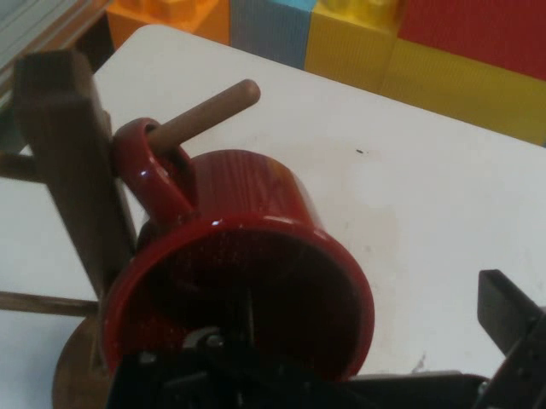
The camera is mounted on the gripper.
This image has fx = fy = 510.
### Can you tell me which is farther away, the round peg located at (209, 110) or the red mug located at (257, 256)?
red mug

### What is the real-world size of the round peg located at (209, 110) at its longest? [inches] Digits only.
1.8

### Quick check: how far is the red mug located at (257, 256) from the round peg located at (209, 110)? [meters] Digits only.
0.081

